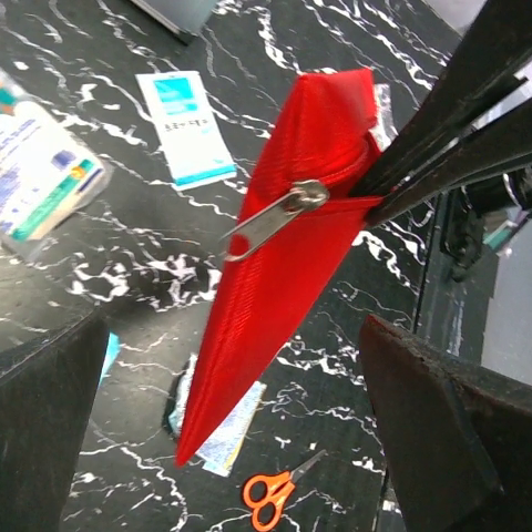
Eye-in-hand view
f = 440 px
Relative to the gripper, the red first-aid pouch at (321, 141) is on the right.
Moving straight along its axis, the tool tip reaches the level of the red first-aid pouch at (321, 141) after 1 cm.
